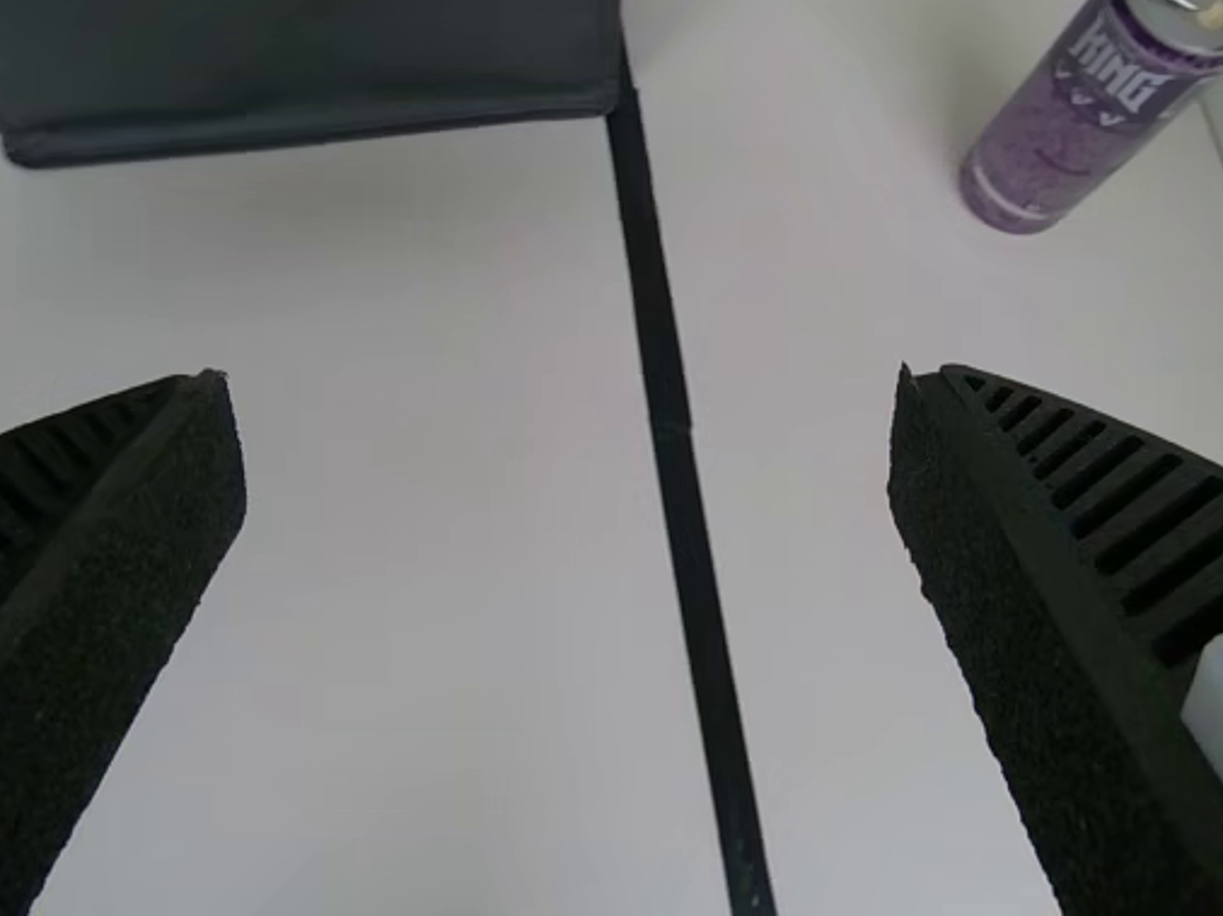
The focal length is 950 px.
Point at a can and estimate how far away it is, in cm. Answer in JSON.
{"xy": [1173, 20], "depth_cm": 33.7}
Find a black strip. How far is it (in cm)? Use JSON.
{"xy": [743, 849], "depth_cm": 38.0}
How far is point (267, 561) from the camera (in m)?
0.40
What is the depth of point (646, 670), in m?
0.40
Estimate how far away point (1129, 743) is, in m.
0.06
